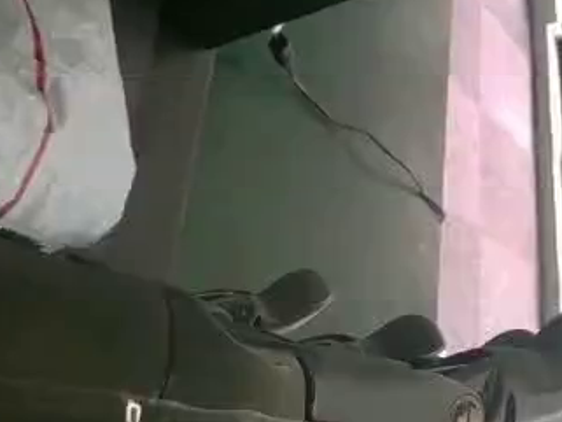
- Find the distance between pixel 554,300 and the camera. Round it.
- Pixel 554,300 sits about 241 centimetres away.
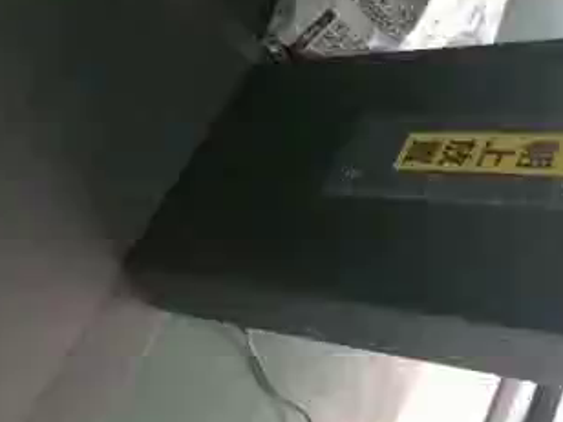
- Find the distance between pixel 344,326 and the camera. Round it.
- Pixel 344,326 sits about 31 centimetres away.
